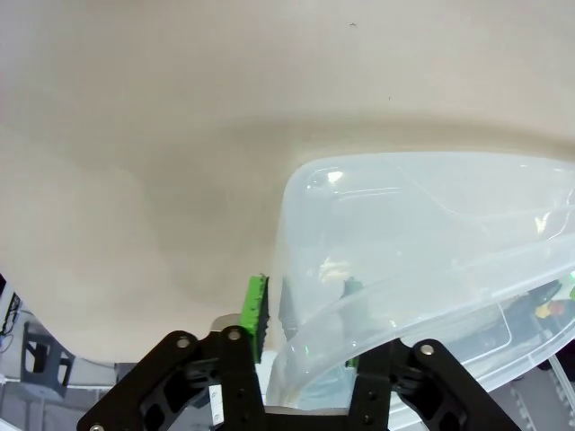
Question: Compute the norm of the vector from the point at (160, 153) to the point at (79, 170). Report lengths in cm. Answer in a sentence.
Answer: A string stretched from the point at (160, 153) to the point at (79, 170) would measure 4.4 centimetres.

Question: Compute the norm of the vector from the point at (243, 294) to the point at (199, 172). Report lengths in cm. Answer in a sentence.
Answer: A string stretched from the point at (243, 294) to the point at (199, 172) would measure 10.4 centimetres.

Question: Compute the norm of the vector from the point at (430, 13) to the point at (247, 63). Report lengths in cm. Answer in a sentence.
Answer: A string stretched from the point at (430, 13) to the point at (247, 63) would measure 8.6 centimetres.

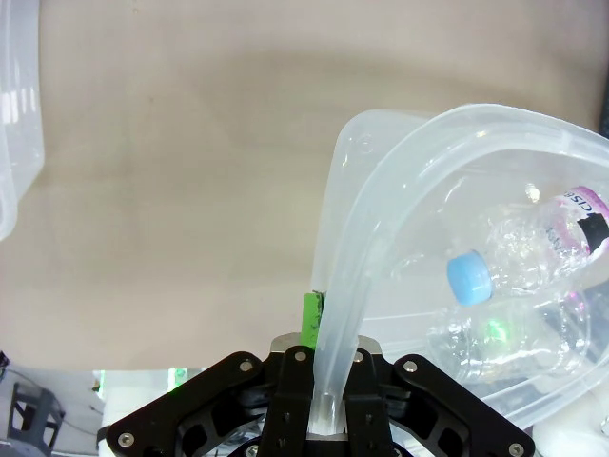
Question: Compute the norm of the vector from the point at (276, 264) to the point at (33, 223). Report lengths in cm. Answer in a sentence.
Answer: A string stretched from the point at (276, 264) to the point at (33, 223) would measure 26.7 centimetres.

Question: Compute the norm of the vector from the point at (265, 151) to the point at (194, 241). Report lengths in cm. Answer in a sentence.
Answer: A string stretched from the point at (265, 151) to the point at (194, 241) would measure 11.3 centimetres.

Question: Compute the norm of the vector from the point at (287, 58) to the point at (167, 278). Report lengths in cm. Answer in a sentence.
Answer: A string stretched from the point at (287, 58) to the point at (167, 278) would measure 24.7 centimetres.

